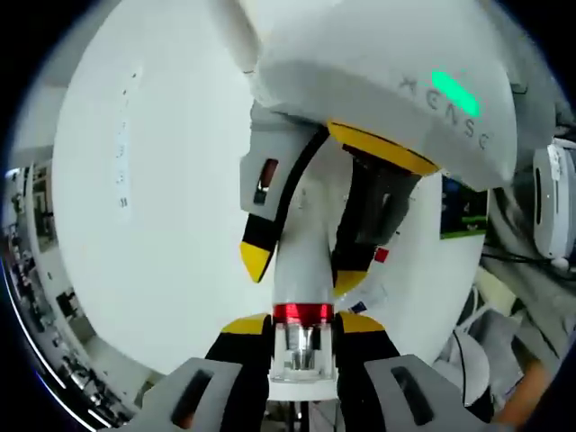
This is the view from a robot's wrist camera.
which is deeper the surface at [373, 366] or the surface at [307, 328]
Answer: The surface at [307, 328]
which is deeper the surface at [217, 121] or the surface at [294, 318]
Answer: The surface at [217, 121]
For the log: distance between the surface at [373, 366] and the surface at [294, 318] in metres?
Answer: About 0.058 metres
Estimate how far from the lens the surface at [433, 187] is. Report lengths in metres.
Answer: About 0.198 metres
